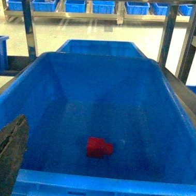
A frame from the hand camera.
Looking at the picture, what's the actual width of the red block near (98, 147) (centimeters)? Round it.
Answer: 4
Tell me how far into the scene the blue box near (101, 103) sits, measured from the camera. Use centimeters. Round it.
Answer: 66
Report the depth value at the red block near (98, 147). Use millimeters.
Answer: 459
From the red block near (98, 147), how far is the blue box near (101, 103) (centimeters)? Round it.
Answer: 22
